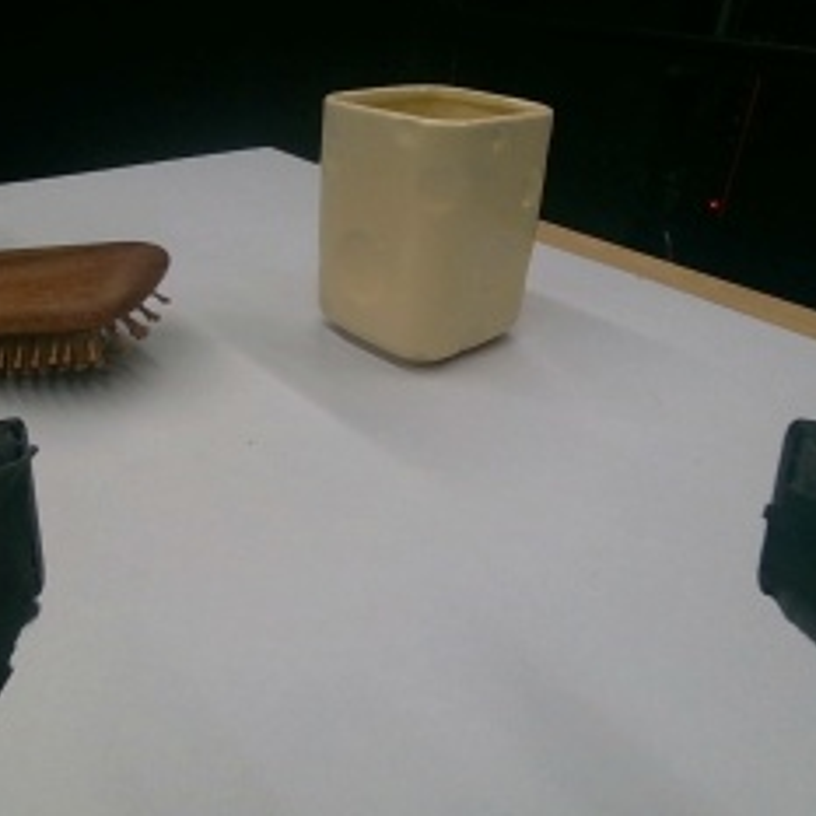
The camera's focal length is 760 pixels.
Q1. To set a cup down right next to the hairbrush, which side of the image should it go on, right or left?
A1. Left

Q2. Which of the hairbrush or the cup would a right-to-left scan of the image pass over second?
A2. The hairbrush

